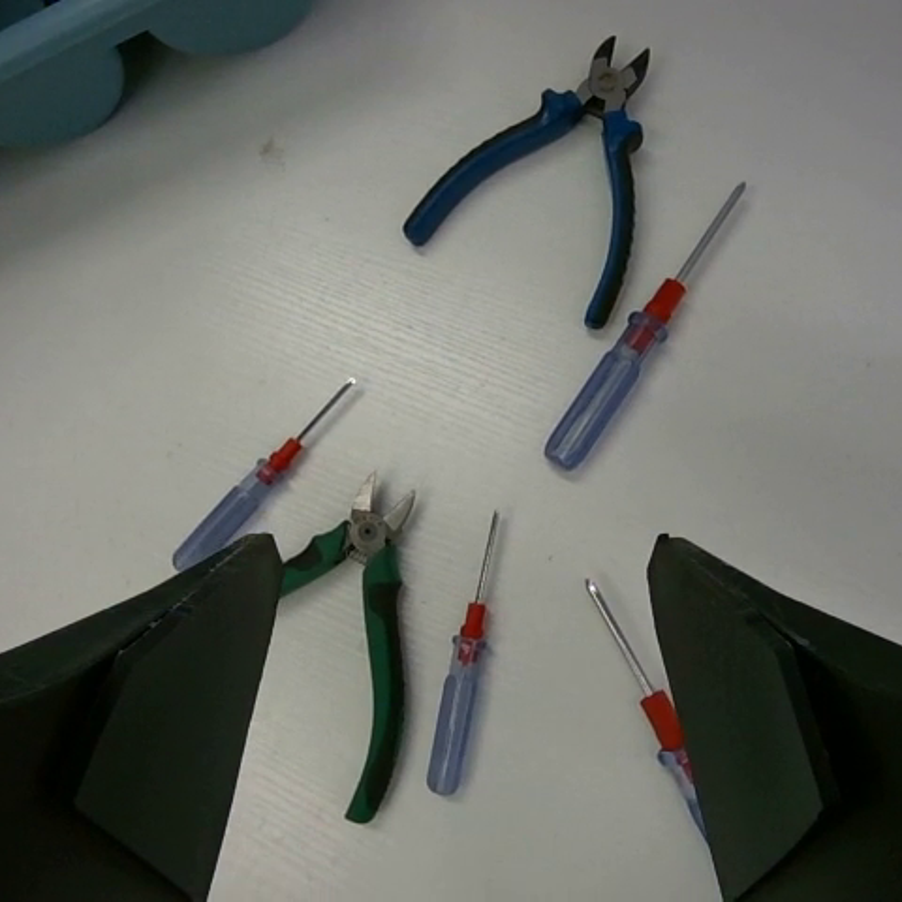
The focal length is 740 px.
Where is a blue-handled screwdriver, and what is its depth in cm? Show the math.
Pixel: (459, 694)
Opposite edges: (440, 794), (496, 512)
Apparent size = sqrt((496 - 440)^2 + (794 - 512)^2) = 288 px
True size: about 12.6 cm
Distance = focal length * true size / apparent size = 740 * 12.6 / 288 = 32.4 cm
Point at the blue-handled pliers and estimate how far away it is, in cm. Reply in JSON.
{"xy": [602, 94], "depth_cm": 36.7}
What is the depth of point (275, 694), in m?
0.351
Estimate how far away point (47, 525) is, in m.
0.389
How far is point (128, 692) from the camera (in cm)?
8.6
